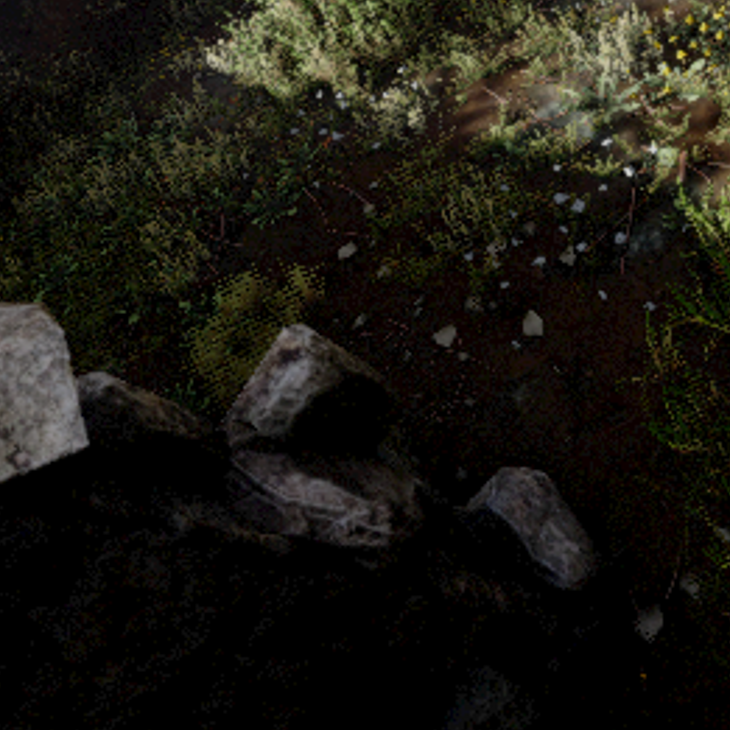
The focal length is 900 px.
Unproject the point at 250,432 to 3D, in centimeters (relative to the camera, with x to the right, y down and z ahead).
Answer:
(-26, 14, 208)

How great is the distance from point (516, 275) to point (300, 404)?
217 cm

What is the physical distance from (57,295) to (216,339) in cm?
131

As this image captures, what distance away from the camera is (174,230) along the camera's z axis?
506cm

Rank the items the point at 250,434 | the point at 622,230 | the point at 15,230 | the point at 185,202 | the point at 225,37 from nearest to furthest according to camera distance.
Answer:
the point at 250,434 → the point at 622,230 → the point at 185,202 → the point at 15,230 → the point at 225,37

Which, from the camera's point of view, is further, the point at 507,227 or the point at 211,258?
the point at 211,258

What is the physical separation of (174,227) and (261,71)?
3.83ft

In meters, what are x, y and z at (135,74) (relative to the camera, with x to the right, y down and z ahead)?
(-1.76, -2.24, 6.64)

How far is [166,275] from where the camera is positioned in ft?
15.9

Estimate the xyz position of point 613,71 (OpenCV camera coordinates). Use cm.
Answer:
(132, -156, 453)

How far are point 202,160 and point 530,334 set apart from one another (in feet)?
8.31

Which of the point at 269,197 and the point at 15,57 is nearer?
the point at 269,197

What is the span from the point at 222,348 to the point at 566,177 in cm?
184

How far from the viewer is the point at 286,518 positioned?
195cm

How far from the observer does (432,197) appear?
4.53 meters

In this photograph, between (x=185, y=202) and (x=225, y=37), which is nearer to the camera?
(x=185, y=202)

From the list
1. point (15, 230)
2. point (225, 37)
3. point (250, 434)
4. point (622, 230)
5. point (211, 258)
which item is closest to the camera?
point (250, 434)

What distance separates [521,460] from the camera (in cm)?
346

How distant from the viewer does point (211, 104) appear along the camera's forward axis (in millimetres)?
5936

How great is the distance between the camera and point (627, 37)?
452 cm

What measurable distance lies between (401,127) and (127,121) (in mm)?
2194

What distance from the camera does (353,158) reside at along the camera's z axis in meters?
4.99

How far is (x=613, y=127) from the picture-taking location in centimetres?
430
